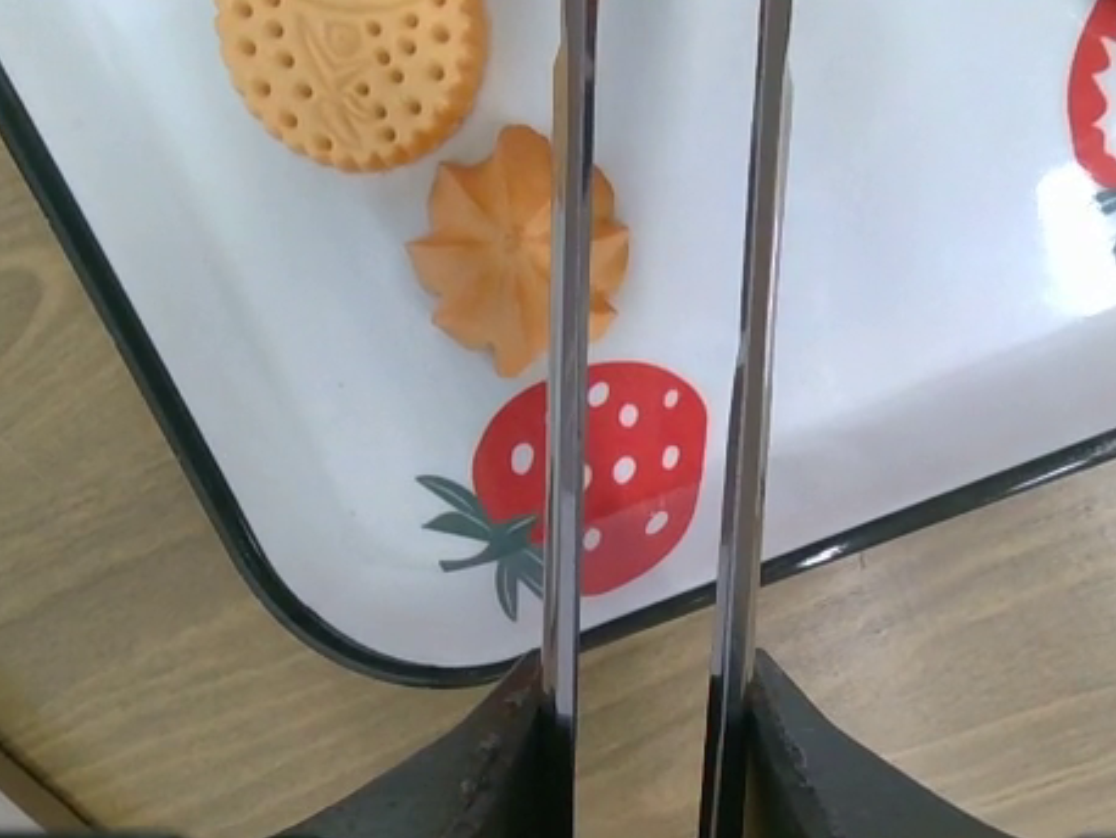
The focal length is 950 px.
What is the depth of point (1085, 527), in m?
0.200
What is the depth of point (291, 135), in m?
0.174
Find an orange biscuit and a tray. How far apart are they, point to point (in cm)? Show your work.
Orange biscuit: pixel (359, 64), depth ≈ 16.9 cm
Tray: pixel (1029, 291), depth ≈ 18.3 cm
Gap in the image plane ≈ 13.1 cm
Depth gap = 18.3 − 16.9 = 1.4 cm
Straight-line distance = √(gap in the image plane² + depth gap²) = √(13.1² + 1.4²) = 13.2 cm
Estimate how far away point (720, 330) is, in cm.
19.0
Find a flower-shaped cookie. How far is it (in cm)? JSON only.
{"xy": [483, 259], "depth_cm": 17.8}
